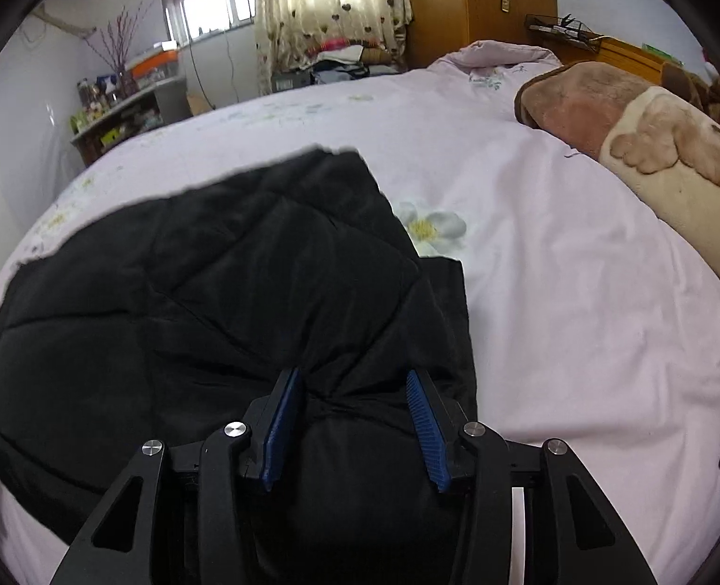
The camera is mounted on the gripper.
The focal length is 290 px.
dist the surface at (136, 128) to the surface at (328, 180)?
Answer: Going straight from the surface at (136, 128) to the surface at (328, 180) covers 74.8in.
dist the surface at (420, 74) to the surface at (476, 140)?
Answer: Going straight from the surface at (420, 74) to the surface at (476, 140) covers 30.0in.
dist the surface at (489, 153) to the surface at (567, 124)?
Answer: Going straight from the surface at (489, 153) to the surface at (567, 124) covers 9.9in.
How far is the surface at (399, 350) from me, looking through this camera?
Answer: Relative to the camera, the surface at (399, 350) sits at a depth of 4.5in.
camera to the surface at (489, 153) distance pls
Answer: The surface at (489, 153) has a depth from the camera of 13.6in.
